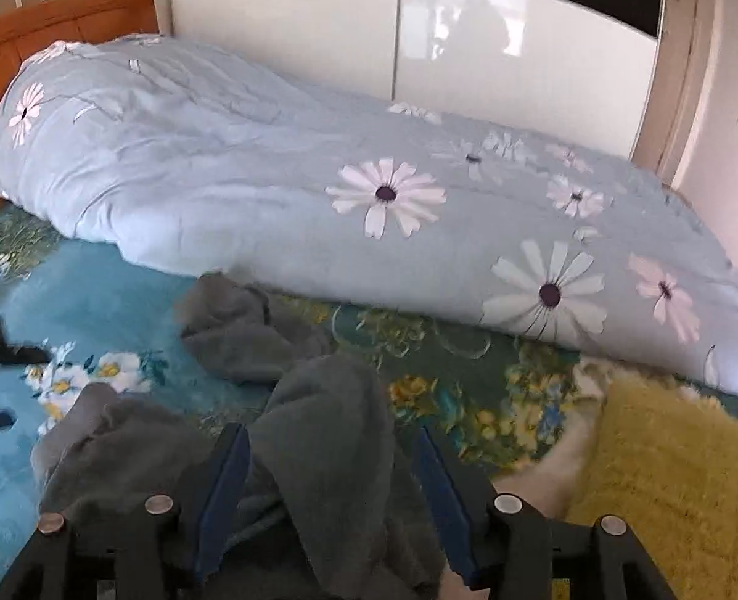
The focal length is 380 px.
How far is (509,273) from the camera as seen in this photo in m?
0.463

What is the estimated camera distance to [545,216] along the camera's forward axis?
1.882ft

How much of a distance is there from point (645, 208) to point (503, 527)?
0.945m

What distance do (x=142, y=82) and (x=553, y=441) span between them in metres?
0.997

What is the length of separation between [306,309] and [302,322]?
27 mm

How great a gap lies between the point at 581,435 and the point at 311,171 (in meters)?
0.578

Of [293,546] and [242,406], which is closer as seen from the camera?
[293,546]

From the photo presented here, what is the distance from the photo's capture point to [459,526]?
7.4 cm

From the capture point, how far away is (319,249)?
50.2 centimetres

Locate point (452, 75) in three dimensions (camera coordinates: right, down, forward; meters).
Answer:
(0.348, -0.885, 1.298)

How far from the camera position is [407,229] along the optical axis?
51.5 centimetres

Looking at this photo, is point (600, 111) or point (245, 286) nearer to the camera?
point (245, 286)

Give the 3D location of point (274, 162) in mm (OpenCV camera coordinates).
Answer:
(-172, -260, 669)

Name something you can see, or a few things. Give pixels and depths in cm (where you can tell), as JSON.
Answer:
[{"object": "teal floral bedspread", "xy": [96, 306], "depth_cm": 45.5}, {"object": "yellow knitted garment", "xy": [701, 515]}, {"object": "crumpled grey garment", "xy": [318, 453]}, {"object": "white wardrobe", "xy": [455, 21], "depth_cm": 115.1}]

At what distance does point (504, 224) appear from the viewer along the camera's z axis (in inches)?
21.05

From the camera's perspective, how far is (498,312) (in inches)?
17.41

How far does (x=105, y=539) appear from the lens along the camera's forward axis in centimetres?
5.6

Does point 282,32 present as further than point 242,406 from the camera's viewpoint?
Yes
